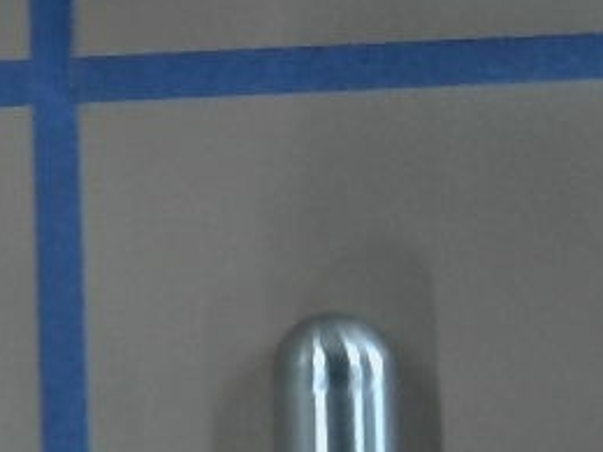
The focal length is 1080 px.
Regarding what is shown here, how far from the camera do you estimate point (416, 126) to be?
22.9 centimetres

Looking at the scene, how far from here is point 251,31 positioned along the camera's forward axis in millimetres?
225

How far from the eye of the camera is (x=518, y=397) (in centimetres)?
23.0

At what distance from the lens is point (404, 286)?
228 mm

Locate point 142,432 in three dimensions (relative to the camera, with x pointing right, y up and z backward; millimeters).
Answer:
(-33, -43, -223)

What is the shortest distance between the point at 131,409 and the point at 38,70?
0.240 ft

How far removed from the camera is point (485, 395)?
230 mm

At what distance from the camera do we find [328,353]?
212 millimetres

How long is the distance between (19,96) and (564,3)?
11.6cm

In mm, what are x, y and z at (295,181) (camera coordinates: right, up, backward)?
(-1, 9, -226)

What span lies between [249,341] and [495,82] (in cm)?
7.5

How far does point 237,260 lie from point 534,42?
77 millimetres

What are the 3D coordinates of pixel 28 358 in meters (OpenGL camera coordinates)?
(-0.056, -0.028, -0.220)

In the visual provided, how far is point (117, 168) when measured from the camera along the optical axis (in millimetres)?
222

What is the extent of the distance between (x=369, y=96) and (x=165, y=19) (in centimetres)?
4.6

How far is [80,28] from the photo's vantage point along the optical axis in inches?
8.73

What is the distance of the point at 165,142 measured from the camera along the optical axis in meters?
0.22

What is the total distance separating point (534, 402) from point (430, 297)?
1.19 inches
